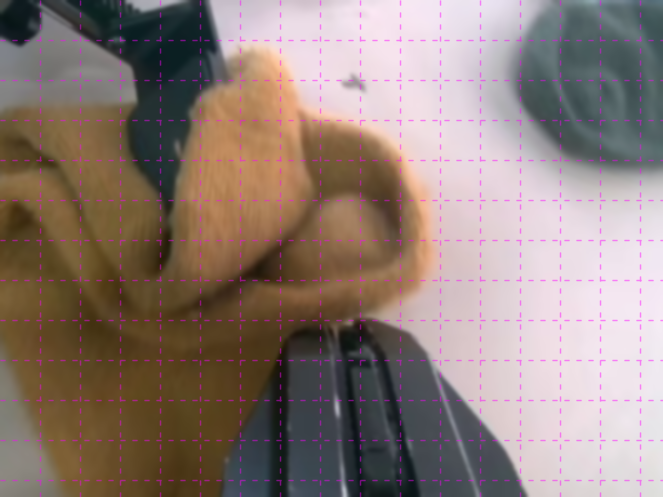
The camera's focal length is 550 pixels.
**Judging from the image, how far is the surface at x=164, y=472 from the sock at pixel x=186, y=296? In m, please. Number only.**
0.032

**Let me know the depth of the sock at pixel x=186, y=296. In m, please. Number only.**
0.089

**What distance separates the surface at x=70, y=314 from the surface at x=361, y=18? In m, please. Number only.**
0.168

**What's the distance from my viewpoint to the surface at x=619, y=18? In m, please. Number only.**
0.238

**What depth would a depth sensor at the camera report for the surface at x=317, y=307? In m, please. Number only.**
0.091

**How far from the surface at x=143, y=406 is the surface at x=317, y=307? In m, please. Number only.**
0.037

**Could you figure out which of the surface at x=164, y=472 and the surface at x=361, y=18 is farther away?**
surface at x=361, y=18

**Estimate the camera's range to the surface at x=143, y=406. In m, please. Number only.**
0.094

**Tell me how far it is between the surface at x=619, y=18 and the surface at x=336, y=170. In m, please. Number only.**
0.191

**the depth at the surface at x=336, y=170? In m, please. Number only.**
0.109

